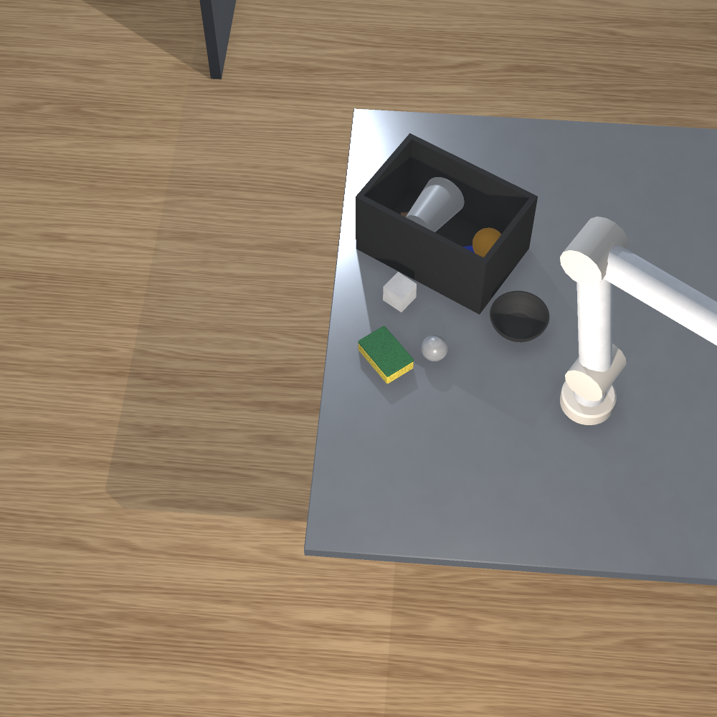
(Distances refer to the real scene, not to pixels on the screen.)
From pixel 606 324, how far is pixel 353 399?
0.528 meters

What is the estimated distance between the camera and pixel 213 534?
3307 mm

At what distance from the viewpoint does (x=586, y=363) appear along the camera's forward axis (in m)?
2.414

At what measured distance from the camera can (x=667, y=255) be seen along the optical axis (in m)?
2.754

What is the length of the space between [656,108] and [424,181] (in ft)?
5.029

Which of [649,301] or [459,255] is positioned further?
[459,255]

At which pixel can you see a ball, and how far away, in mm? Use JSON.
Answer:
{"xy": [434, 348], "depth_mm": 2579}

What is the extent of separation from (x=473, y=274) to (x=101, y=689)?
1348mm

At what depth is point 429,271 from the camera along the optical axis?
2669mm

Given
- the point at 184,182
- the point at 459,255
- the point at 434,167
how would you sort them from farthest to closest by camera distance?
the point at 184,182, the point at 434,167, the point at 459,255

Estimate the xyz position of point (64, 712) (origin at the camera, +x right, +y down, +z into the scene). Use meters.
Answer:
(-0.680, 0.817, 3.071)

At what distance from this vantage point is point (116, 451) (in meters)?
3.434

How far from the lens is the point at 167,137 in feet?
13.143

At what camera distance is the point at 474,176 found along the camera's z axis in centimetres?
267.3

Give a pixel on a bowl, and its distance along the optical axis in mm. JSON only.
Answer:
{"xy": [519, 316], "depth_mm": 2670}

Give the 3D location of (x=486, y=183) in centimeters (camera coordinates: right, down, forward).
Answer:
(25.7, -35.0, 266.9)

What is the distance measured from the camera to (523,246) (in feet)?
8.918

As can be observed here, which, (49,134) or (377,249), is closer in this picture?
(377,249)

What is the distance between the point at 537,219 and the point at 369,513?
2.528ft
